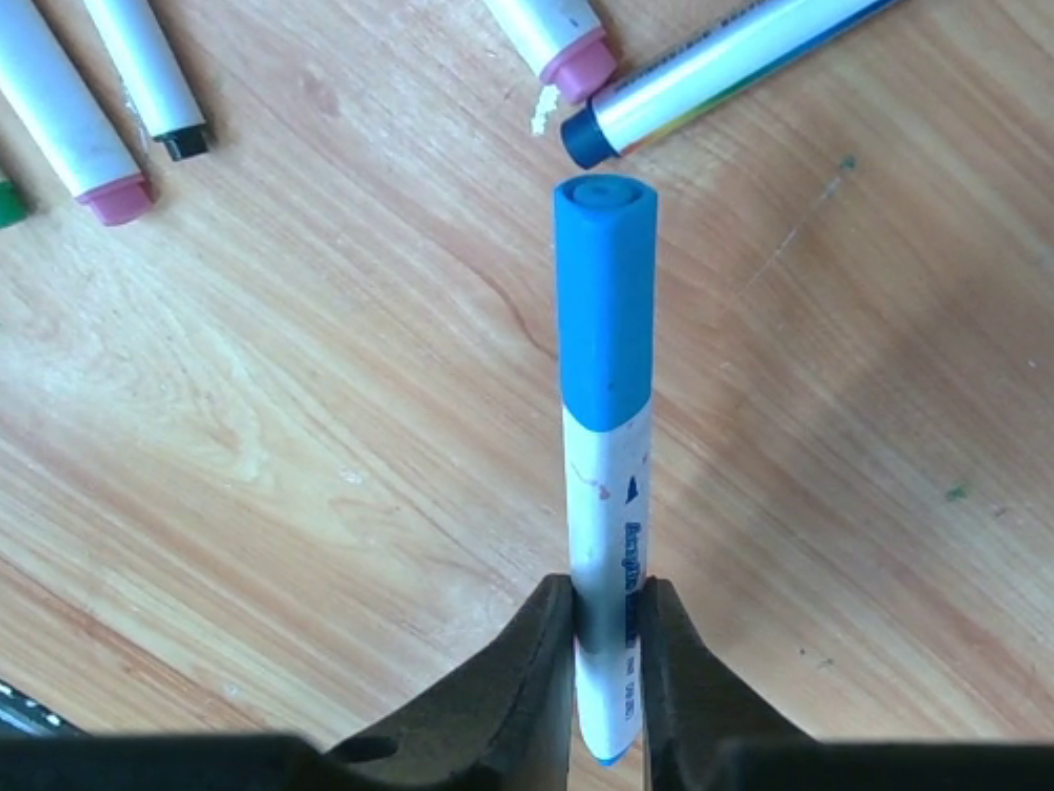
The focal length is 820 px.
[request] Measure longest side of the light-blue cap. Report lengths in mm. Return JSON.
[reply] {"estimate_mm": 32}
[request] Any idea how wide the light-blue cap is (mm)? Return JSON.
[reply] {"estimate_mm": 12}
[request] How much distance lies between the slim white plastic marker pen at pixel (x=24, y=55) and the light-blue cap at pixel (x=601, y=212), point to point (mm)? Return JSON.
[reply] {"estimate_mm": 136}
[request] I need to know which is nearer the camera, the slim white plastic marker pen at pixel (x=24, y=55) or the light-blue cap. Return JSON.
[reply] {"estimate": "light-blue cap"}
